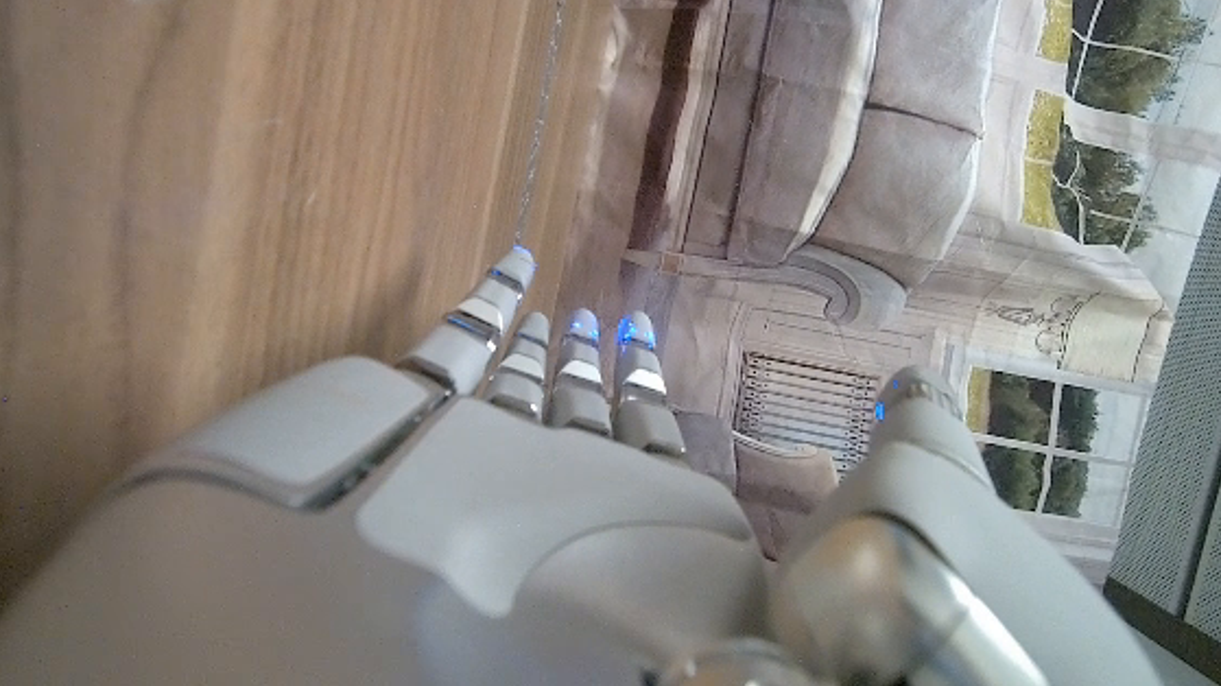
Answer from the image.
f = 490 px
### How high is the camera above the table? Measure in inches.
3.5 inches

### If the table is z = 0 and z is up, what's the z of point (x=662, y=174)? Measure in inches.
3.8 inches

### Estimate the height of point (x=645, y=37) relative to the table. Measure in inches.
1.7 inches

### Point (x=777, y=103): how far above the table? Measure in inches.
8.2 inches

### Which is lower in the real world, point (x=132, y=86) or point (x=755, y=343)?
point (x=132, y=86)

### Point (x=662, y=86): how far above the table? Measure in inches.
3.0 inches

